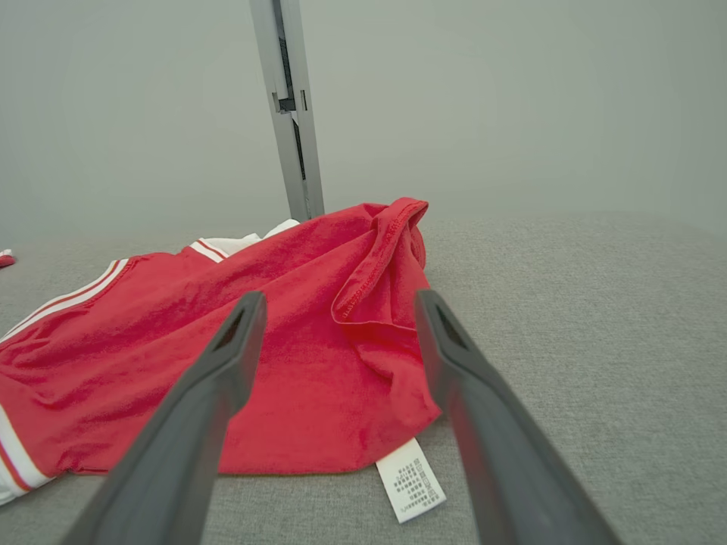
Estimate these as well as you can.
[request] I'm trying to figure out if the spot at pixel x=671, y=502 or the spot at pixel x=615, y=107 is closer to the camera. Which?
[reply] The spot at pixel x=671, y=502
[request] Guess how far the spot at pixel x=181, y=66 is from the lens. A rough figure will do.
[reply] About 25 in
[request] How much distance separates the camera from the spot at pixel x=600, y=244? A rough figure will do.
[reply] About 15 in
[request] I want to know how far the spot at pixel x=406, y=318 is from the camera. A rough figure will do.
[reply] About 10 in
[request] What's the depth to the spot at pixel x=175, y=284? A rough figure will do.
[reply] About 11 in
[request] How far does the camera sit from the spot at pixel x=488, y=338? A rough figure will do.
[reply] About 11 in
